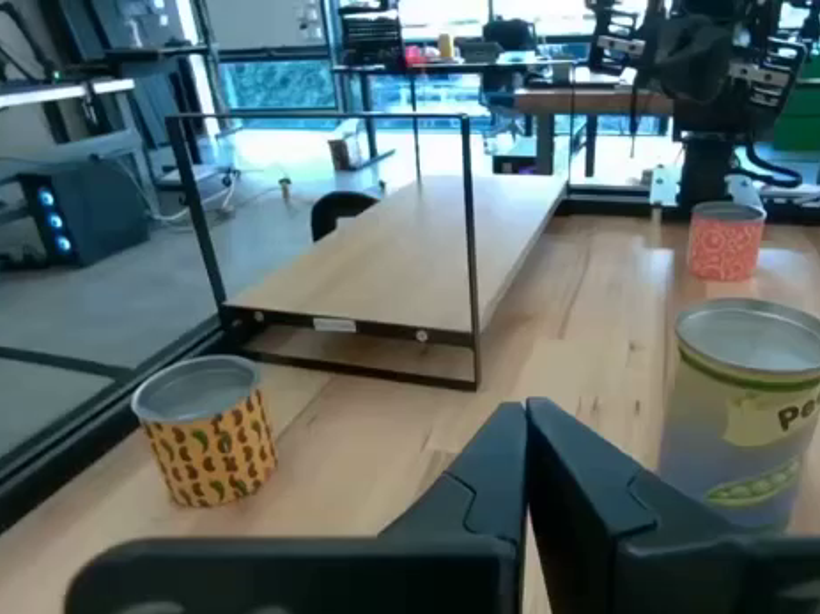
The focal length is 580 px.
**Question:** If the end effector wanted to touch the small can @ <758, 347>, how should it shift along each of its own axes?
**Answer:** right: 109 mm, down: 34 mm and forward: 121 mm

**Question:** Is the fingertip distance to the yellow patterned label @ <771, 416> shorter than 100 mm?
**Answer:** no

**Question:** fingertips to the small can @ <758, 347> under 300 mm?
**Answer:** yes

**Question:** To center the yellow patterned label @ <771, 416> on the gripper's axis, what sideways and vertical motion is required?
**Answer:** right: 109 mm and down: 56 mm

